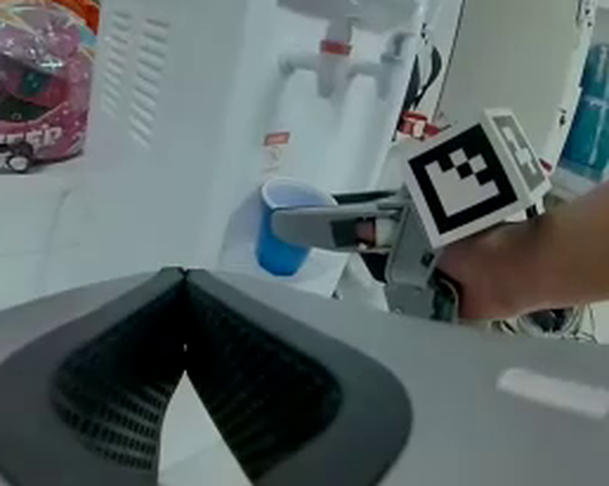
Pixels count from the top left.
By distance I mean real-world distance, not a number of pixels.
A straight line from the spot at column 411, row 201 to the spot at column 241, row 204 would be 0.136 meters long.
The spot at column 213, row 303 is at a depth of 0.104 meters.
The real-world distance between the spot at column 213, row 303 and the spot at column 201, row 48 is approximately 0.197 meters.
